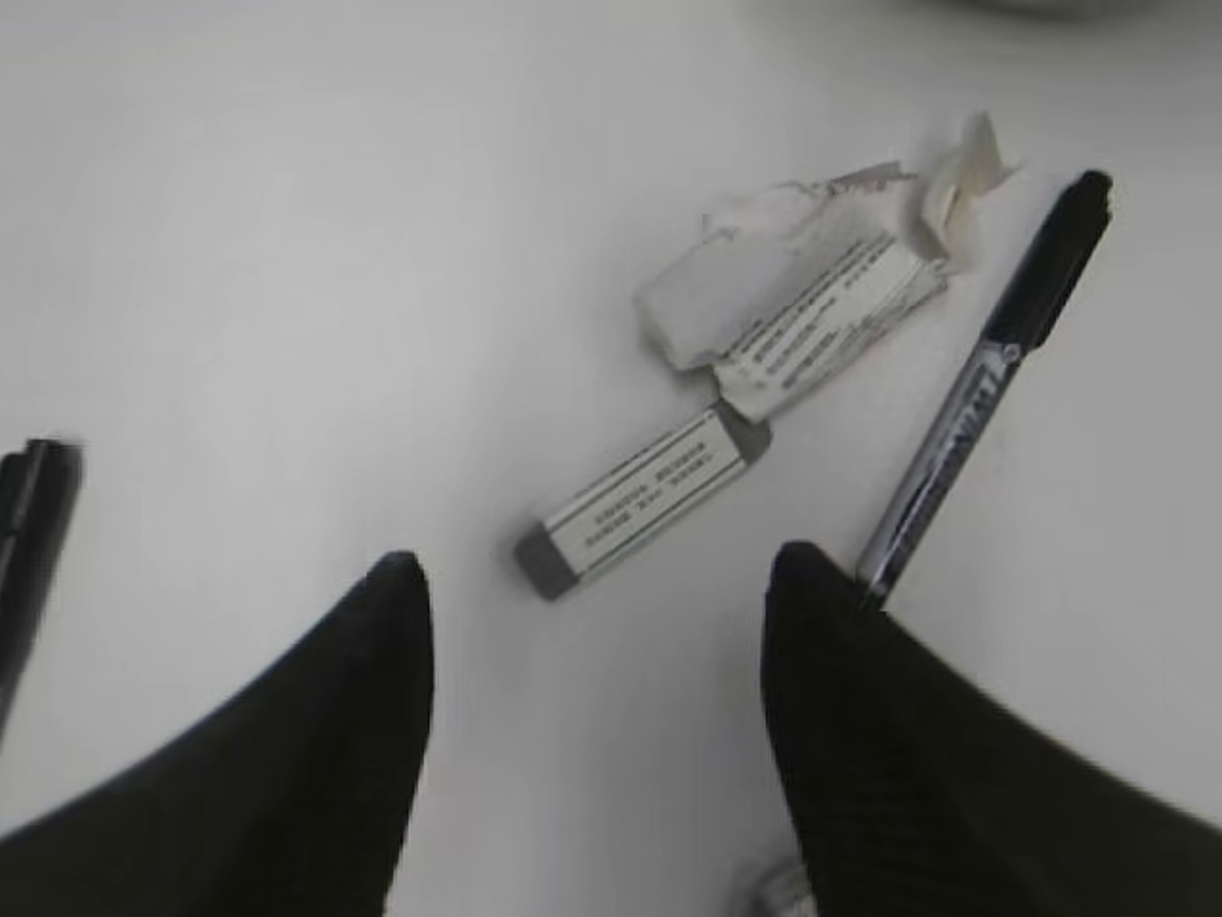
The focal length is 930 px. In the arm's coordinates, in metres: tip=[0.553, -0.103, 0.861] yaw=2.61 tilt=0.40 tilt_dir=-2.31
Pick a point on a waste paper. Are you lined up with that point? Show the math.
Waste paper: pixel (802, 287)
Going straight down, the gripper lands at: (565, 530)
Offset right in the image ≈ 0.049 m
Offset up in the image ≈ 0.051 m
Image right, in the arm's axes = (cos(yaw), sin(yaw)) = (cos(2.61), sin(2.61)) = (-0.862, 0.507)
Image up, in the arm's axes = (-sin(yaw), cos(yaw)) = (-0.507, -0.862)
Move = offset right × image right + offset up × image up = 0.049 × (-0.862, 0.507) + 0.051 × (-0.507, -0.862) = (-0.068, -0.019) m
New position = tip + move = (0.553, -0.103) + (-0.068, -0.019) = (0.485, -0.122) m
Distance to move = √((-0.068)² + (-0.019)²) = 0.071 m
Lined up (within 0.02 m)? 0.071 ≥ 0.02, so no
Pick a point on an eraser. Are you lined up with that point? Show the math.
Eraser: pixel (640, 501)
Going straight down, the gripper lands at: (565, 530)
Offset right in the image ≈ 0.017 m
Offset up in the image ≈ 0.005 m
Image right, in the arm's axes = (cos(yaw), sin(yaw)) = (cos(2.61), sin(2.61)) = (-0.862, 0.507)
Image up, in the arm's axes = (-sin(yaw), cos(yaw)) = (-0.507, -0.862)
Move = offset right × image right + offset up × image up = 0.017 × (-0.862, 0.507) + 0.005 × (-0.507, -0.862) = (-0.017, 0.004) m
New position = tip + move = (0.553, -0.103) + (-0.017, 0.004) = (0.536, -0.099) m
Distance to move = √((-0.017)² + 0.004²) = 0.017 m
Lined up (within 0.02 m)? 0.017 < 0.02, so yes
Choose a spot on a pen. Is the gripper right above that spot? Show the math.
Pen: pixel (984, 383)
Going straight down, the gripper lands at: (565, 530)
Offset right in the image ≈ 0.099 m
Offset up in the image ≈ 0.031 m
Image right, in the arm's axes = (cos(yaw), sin(yaw)) = (cos(2.61), sin(2.61)) = (-0.862, 0.507)
Image up, in the arm's axes = (-sin(yaw), cos(yaw)) = (-0.507, -0.862)
Move = offset right × image right + offset up × image up = 0.099 × (-0.862, 0.507) + 0.031 × (-0.507, -0.862) = (-0.101, 0.023) m
New position = tip + move = (0.553, -0.103) + (-0.101, 0.023) = (0.452, -0.080) m
Distance to move = √((-0.101)² + 0.023²) = 0.104 m
Lined up (within 0.02 m)? 0.104 ≥ 0.02, so no
